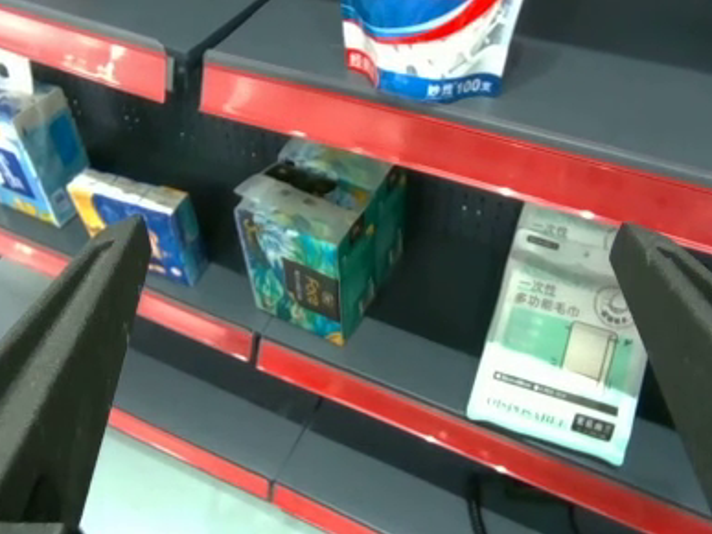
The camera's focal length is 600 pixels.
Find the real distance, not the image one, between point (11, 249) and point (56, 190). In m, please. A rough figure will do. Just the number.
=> 0.12
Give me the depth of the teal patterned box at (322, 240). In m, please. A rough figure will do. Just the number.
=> 0.62
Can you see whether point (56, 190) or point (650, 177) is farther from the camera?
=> point (56, 190)
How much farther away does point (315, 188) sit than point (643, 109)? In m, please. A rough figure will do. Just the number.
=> 0.23
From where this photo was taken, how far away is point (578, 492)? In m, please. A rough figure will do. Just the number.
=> 0.67
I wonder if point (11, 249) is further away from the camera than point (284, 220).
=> Yes.
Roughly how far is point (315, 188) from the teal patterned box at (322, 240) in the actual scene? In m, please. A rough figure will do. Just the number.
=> 0.07
